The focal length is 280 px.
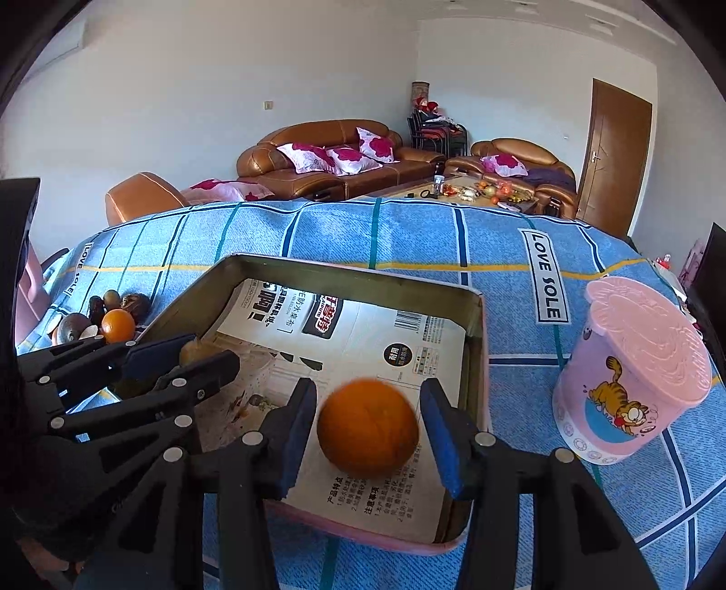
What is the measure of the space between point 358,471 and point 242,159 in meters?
2.608

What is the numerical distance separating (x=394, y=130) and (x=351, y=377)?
13.446 ft

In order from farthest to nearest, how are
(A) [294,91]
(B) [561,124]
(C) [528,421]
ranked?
1. (B) [561,124]
2. (A) [294,91]
3. (C) [528,421]

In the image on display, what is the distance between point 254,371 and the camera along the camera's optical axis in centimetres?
17.8

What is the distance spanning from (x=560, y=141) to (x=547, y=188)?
1170 mm

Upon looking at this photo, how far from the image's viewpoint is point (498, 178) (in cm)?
241.9

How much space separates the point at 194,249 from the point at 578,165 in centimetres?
412.9

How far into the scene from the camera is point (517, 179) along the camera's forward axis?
7.951ft

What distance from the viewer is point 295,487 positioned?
11.9cm

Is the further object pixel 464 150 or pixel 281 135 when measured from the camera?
pixel 464 150

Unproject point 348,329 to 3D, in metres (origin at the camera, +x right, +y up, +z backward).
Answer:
(-0.013, -0.013, -0.204)

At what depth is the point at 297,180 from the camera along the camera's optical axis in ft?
5.708

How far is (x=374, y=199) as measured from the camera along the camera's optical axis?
27.2 cm

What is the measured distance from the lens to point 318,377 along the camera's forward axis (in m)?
0.175

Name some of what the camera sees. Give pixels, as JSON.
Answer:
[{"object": "pink cartoon cup", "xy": [635, 377]}]

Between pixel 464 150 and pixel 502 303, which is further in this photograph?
pixel 464 150

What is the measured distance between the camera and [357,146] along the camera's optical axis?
2519 millimetres

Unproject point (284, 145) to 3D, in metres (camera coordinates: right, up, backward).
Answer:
(-0.687, 1.413, -1.985)
